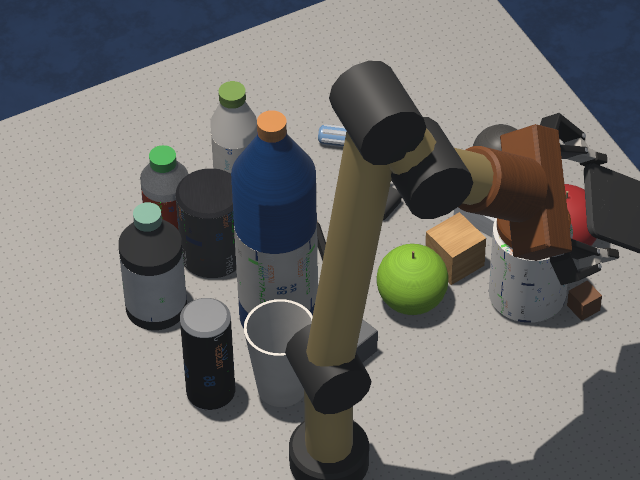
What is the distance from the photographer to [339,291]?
2.25 meters

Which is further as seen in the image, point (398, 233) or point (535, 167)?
point (398, 233)

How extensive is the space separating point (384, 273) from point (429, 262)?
5.1 centimetres

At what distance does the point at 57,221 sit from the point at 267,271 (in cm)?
33.1

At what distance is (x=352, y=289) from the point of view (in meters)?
2.25

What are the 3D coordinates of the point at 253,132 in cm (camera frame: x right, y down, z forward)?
(-7.5, -12.1, 265.3)

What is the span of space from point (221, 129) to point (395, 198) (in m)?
0.22

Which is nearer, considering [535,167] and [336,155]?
[535,167]

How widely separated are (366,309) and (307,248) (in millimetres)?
162

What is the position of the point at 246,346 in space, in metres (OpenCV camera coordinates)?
(-0.081, 0.117, 2.598)

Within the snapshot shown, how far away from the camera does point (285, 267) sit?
249.9cm

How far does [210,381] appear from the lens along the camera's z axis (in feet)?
8.20

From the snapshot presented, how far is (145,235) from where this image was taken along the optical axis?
2.52m

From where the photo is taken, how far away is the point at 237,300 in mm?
2640

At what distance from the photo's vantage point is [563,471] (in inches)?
97.84

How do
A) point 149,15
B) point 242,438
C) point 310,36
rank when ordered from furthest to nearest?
point 149,15 > point 310,36 > point 242,438

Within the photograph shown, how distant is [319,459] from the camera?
2451 mm

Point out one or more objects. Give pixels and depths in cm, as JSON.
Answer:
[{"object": "block", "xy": [584, 300], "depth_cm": 260.1}]
